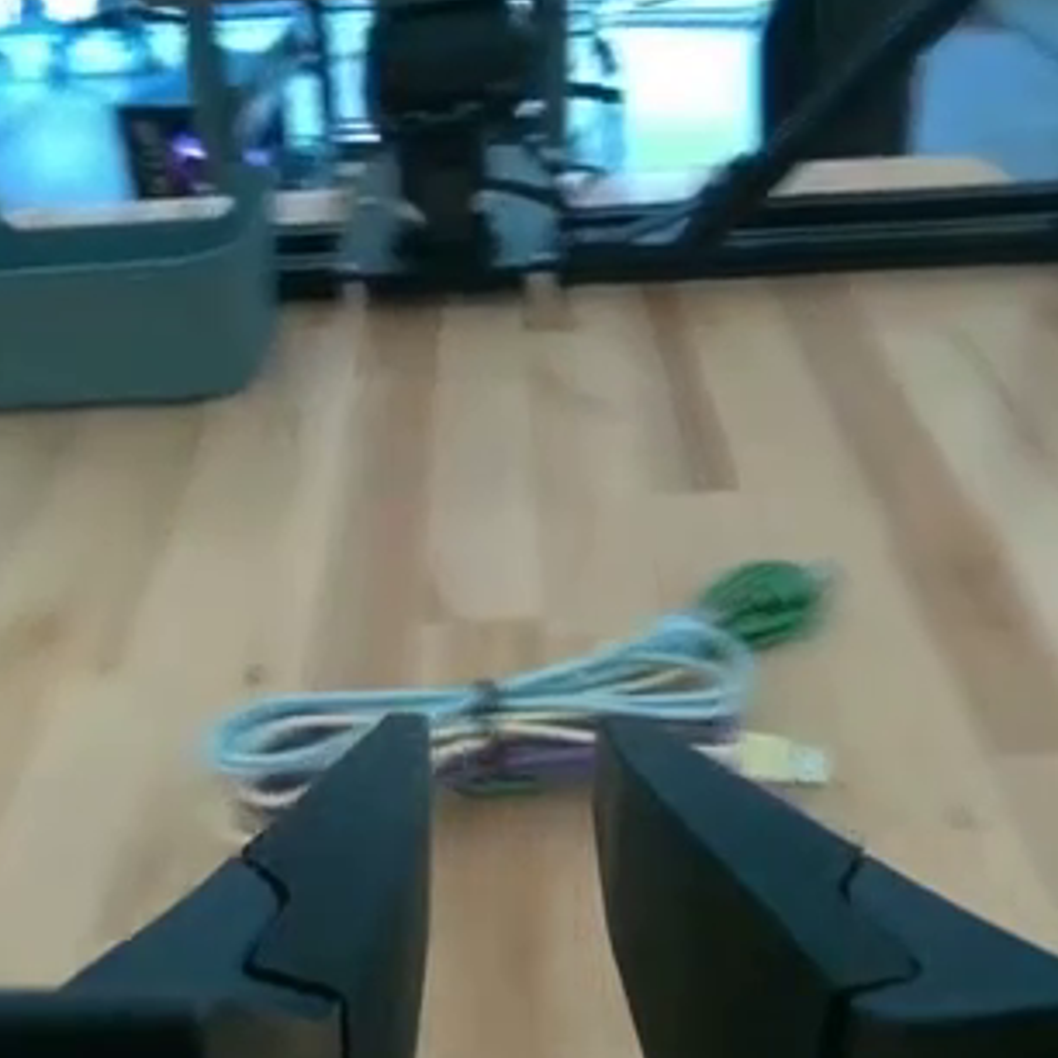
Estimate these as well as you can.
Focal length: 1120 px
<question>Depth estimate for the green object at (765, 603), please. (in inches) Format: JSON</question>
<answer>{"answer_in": 16}</answer>
